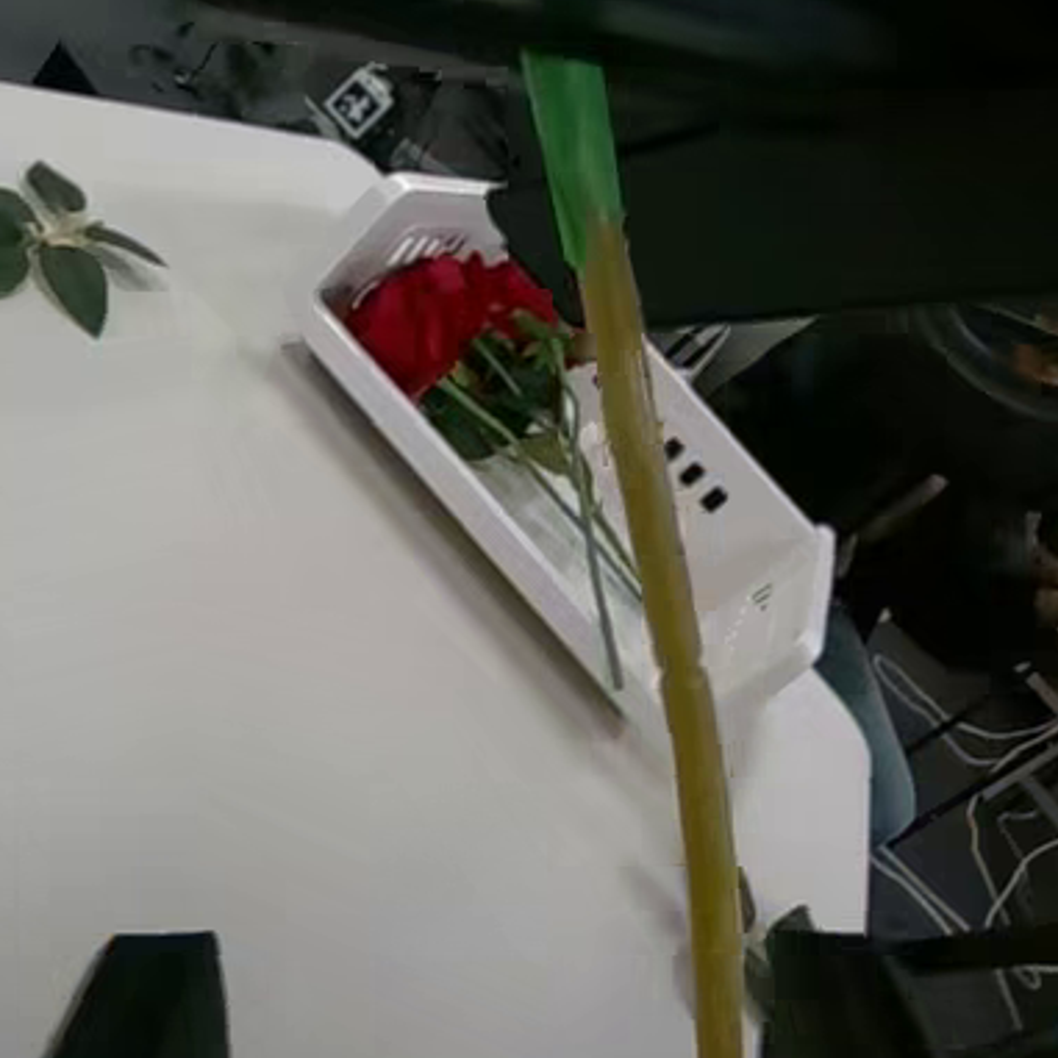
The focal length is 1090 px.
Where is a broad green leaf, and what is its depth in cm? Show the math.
Position in the image: (79, 284)
Opposite edges: (51, 246), (105, 317)
Apparent span = sqrt((105 - 51)**2 + (317 - 246)**2) = 89 px
True span ~ 4.5 cm
Depth = focal length * true span / apparent span = 1090 * 4.5 / 89 = 55.1 cm
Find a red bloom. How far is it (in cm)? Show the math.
Position in the image: (417, 326)
Opposite edges: (420, 261), (467, 346)
Apparent span = sqrt((467 - 420)**2 + (346 - 261)**2) = 97 px
True span ~ 6.2 cm
Depth = focal length * true span / apparent span = 1090 * 6.2 / 97 = 69.7 cm
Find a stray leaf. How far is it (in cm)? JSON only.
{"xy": [48, 184], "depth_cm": 57.6}
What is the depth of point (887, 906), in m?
2.721
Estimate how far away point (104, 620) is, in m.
0.406
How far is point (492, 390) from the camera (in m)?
0.724
